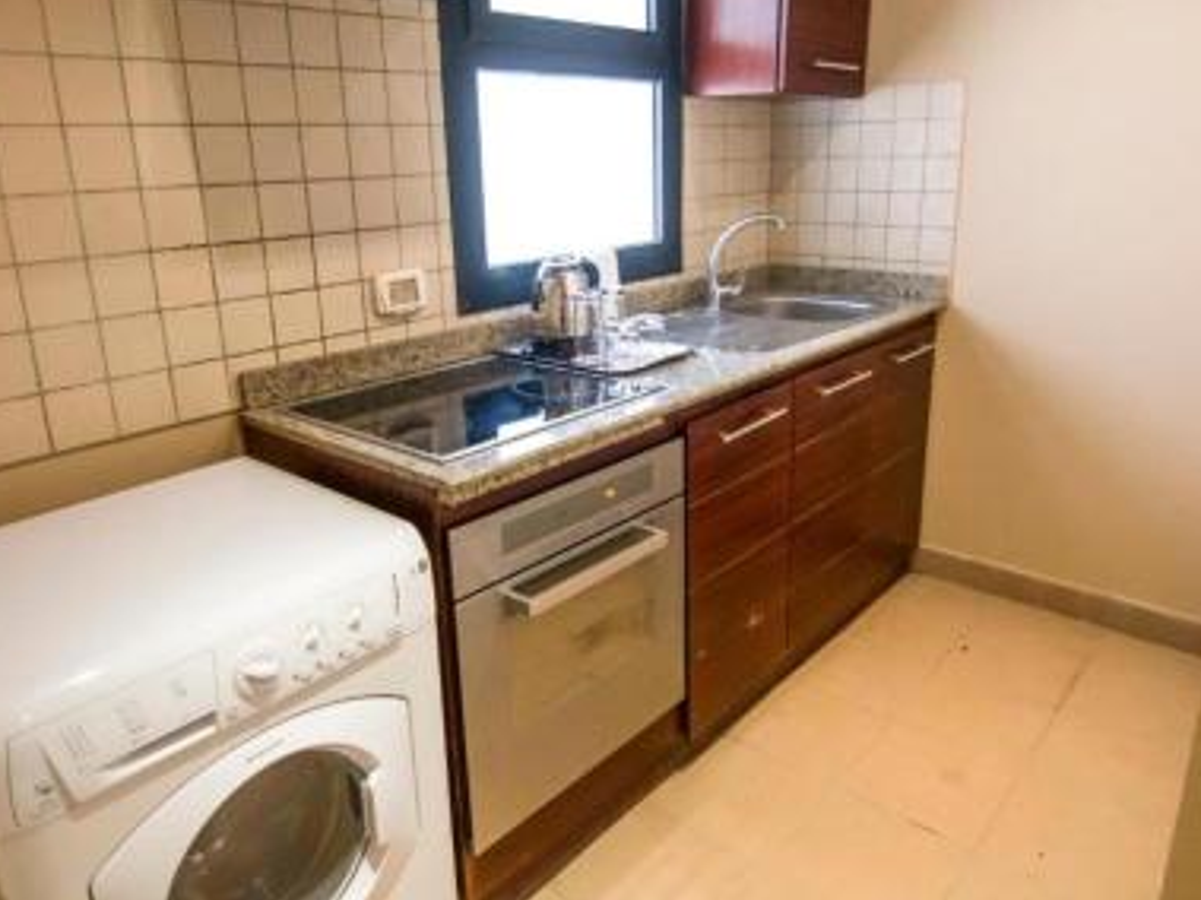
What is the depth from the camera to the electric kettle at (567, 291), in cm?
189.5
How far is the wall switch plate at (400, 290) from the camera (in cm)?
178.0
